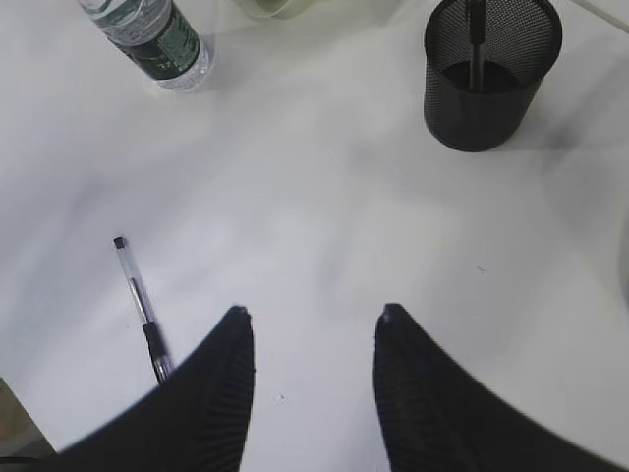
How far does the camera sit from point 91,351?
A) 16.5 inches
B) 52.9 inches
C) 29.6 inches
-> A
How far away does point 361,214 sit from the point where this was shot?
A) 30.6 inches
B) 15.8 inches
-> B
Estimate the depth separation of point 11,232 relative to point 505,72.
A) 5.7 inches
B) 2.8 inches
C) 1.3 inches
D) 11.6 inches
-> B
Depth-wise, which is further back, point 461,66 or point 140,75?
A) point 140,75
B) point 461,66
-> A
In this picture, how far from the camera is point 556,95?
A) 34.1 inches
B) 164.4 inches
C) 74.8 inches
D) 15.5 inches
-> D
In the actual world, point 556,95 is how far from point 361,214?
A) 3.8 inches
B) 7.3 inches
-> B
